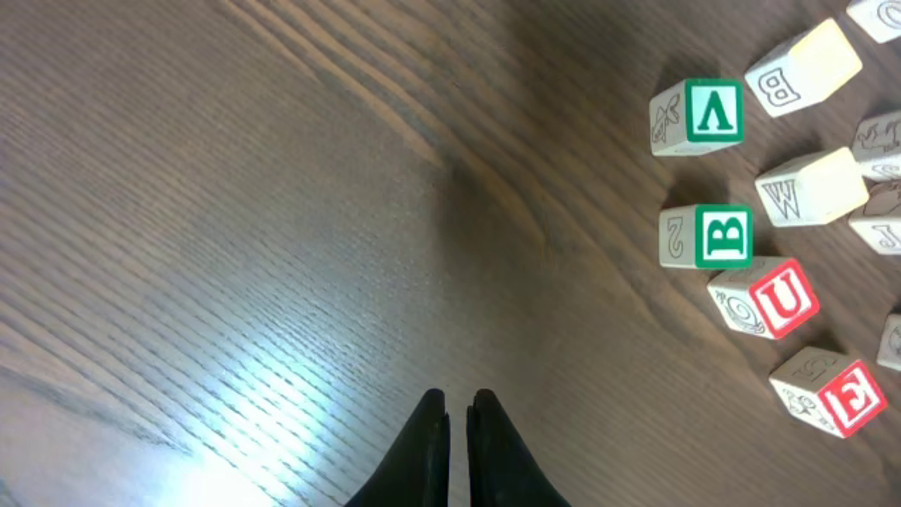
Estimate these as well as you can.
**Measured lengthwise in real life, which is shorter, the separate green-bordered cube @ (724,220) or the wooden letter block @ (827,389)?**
the separate green-bordered cube

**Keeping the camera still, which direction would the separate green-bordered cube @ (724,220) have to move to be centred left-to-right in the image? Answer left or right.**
left

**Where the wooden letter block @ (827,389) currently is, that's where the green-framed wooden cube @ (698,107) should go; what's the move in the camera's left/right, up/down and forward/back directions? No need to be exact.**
right 69 mm; down 136 mm; forward 9 mm

